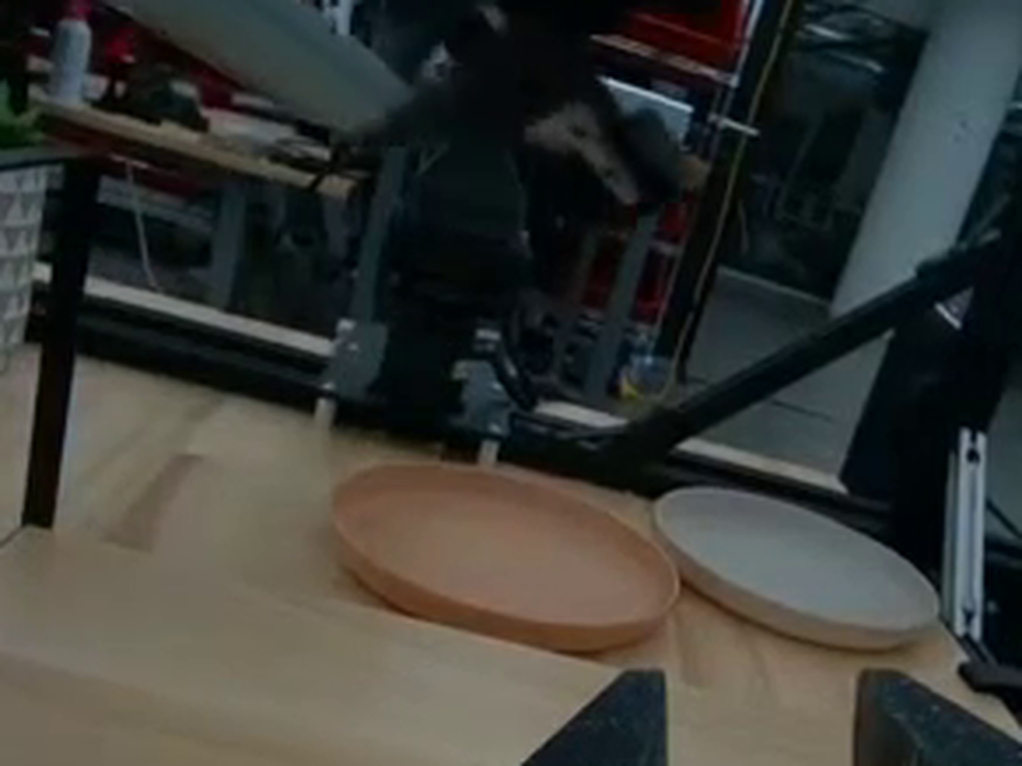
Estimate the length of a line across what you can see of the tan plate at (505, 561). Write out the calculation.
Physical size ≈ 18.6 cm
Edges: (334, 513), (674, 598)
Size in the image = √((674 - 334)² + (598 - 513)²) = 350 px
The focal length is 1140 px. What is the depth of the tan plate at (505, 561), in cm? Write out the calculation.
Distance = focal length · physical size / size in the image = 1140 · 18.6 / 350 = 60.6 cm
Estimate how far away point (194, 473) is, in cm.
61.3
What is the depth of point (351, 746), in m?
0.359
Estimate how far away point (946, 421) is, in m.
0.828
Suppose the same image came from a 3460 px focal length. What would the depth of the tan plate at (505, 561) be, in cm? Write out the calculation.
Distance = focal length · physical size / size in the image = 3460 · 18.6 / 350 = 183.9 cm
